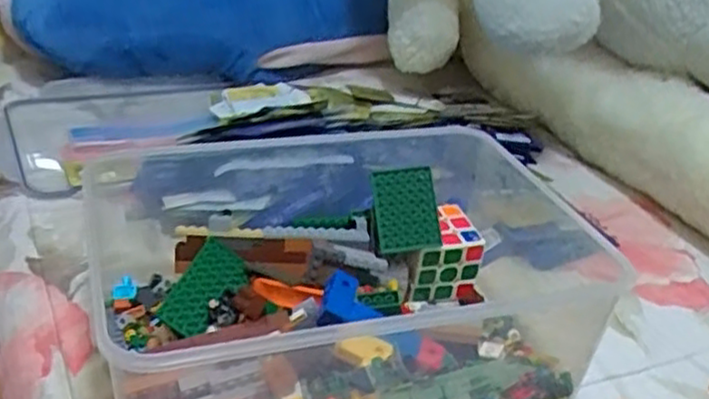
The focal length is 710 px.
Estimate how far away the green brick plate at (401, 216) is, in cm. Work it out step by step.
Opposite edges: (398, 169), (408, 252)
True size ≈ 6.5 cm
Size in the image = √((408 − 398)² + (252 − 169)²) = 84 px
Depth = focal length × true size / size in the image = 710 × 6.5 / 84 = 54.9 cm
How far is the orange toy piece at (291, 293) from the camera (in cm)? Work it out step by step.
Opposite edges: (250, 284), (321, 298)
True size ≈ 5.1 cm
Size in the image = √((321 − 250)² + (298 − 284)²) = 72 px
Depth = focal length × true size / size in the image = 710 × 5.1 / 72 = 50.3 cm
